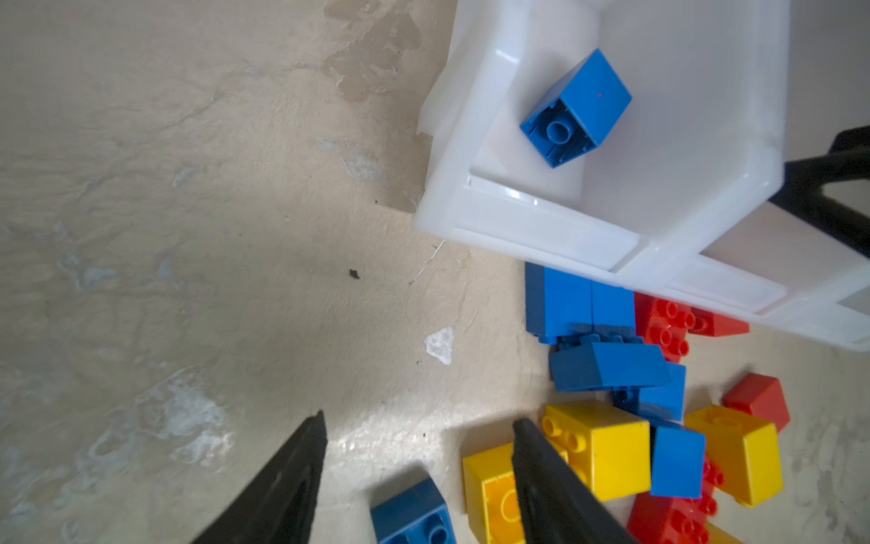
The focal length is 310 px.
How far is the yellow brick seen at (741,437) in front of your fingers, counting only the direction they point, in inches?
Roughly 2.2 inches ahead of the tips.
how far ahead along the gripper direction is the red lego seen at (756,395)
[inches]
3.5 inches forward.
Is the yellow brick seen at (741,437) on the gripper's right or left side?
I'd say right.
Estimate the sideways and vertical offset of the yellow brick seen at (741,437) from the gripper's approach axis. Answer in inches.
Move 7.6 inches right and 3.2 inches down.
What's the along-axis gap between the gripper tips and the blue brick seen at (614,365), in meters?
The blue brick seen at (614,365): 0.053 meters.
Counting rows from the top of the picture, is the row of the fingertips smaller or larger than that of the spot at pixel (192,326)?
The row number is larger for the fingertips.
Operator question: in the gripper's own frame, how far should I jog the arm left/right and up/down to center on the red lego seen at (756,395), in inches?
The in-plane displacement from the gripper axis to the red lego seen at (756,395) amounts to 9.4 inches right and 3.4 inches down.
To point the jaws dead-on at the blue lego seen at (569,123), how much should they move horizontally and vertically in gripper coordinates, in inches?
It's 3.1 inches right and 3.1 inches up in the gripper's frame.
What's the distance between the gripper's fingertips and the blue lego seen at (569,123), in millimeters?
155 millimeters away.
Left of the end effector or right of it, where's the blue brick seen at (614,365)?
Right for the blue brick seen at (614,365).
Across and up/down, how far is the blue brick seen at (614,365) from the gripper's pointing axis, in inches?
You'd move 3.9 inches right and 0.9 inches down.
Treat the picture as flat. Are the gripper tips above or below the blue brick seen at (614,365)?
In the picture, the gripper tips are below the blue brick seen at (614,365).
